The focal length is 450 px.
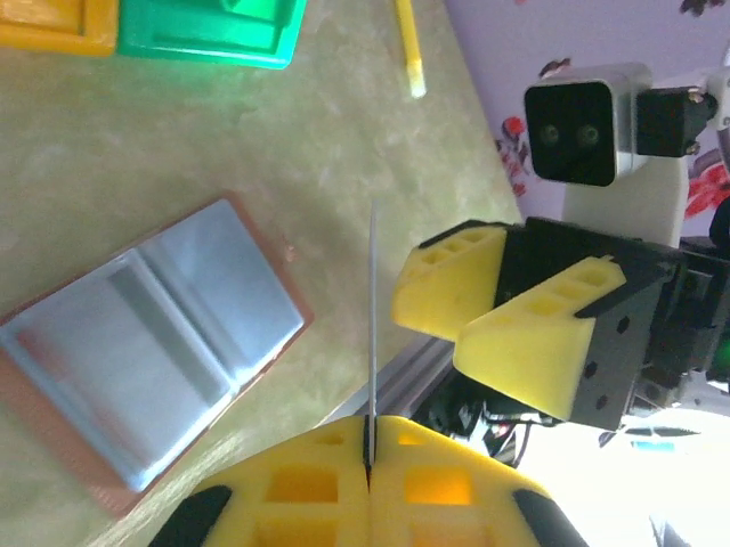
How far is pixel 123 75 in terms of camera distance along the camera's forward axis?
0.830 ft

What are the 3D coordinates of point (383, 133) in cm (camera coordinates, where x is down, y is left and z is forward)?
(-13.6, -1.8, 43.6)

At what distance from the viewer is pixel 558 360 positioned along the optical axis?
0.440 feet

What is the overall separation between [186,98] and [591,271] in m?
0.253

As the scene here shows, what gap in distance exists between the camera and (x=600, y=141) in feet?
0.556

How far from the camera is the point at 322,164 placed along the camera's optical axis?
360mm

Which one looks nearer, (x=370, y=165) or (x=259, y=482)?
(x=259, y=482)

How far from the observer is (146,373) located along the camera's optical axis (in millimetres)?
217

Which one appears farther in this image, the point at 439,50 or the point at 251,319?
the point at 439,50

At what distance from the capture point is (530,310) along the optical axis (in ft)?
0.480

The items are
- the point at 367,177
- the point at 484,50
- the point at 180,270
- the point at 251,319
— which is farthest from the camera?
the point at 484,50

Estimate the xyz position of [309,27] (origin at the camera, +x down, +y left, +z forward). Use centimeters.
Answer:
(-21.3, 4.8, 38.6)

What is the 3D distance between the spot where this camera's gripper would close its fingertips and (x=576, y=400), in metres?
0.078

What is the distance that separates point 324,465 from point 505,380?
88 millimetres

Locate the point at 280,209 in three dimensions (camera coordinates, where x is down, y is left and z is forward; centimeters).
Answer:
(-4.5, 6.0, 31.8)

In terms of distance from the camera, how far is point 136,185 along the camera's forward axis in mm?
245

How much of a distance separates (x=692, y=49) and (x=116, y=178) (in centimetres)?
62.0

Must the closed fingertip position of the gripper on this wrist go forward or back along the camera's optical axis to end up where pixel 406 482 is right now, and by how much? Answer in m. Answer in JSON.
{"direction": "back", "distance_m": 0.028}

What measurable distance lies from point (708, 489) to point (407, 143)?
75.8cm

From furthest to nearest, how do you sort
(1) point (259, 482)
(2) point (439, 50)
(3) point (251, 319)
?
(2) point (439, 50) > (3) point (251, 319) > (1) point (259, 482)

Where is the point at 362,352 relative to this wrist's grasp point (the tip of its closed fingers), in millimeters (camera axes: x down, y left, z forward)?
(32, 3, 252)

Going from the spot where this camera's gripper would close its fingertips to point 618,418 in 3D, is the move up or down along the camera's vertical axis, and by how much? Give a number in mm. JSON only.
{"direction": "down", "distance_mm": 22}

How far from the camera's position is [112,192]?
0.235 metres

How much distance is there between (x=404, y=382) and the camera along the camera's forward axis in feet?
1.278

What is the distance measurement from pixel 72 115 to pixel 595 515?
0.743m

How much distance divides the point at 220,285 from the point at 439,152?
1.101 feet

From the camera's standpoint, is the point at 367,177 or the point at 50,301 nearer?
the point at 50,301
